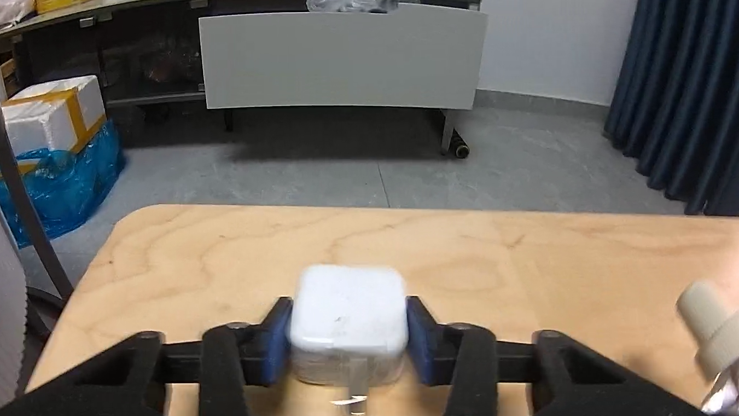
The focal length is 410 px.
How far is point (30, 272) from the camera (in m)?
0.641
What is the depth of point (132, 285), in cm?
17.4
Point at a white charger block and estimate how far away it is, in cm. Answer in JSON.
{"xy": [348, 319], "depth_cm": 13.1}
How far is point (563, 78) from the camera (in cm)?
130.4
